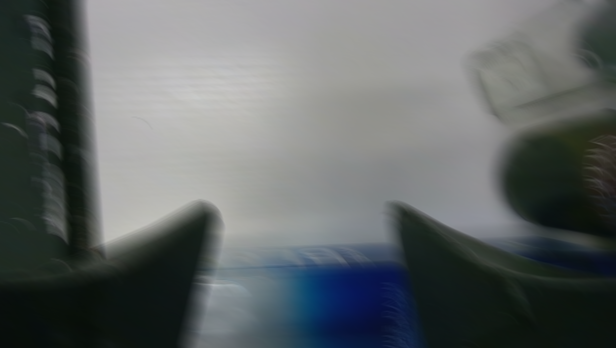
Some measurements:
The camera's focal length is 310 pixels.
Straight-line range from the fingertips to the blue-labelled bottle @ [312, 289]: 0.05 m.
